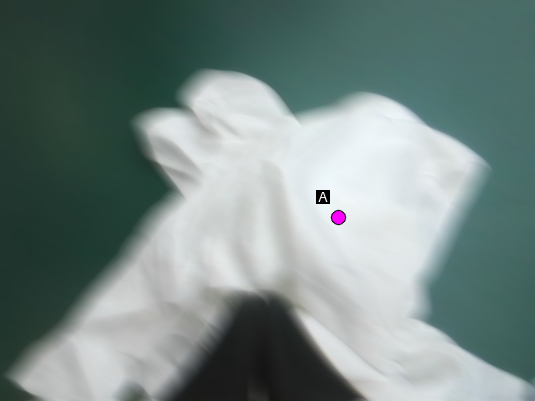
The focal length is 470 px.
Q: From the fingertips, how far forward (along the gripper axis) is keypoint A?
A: Along where the gripper points, the separation between its tips and keypoint A is 5.7 inches.
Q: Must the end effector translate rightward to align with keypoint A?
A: Yes
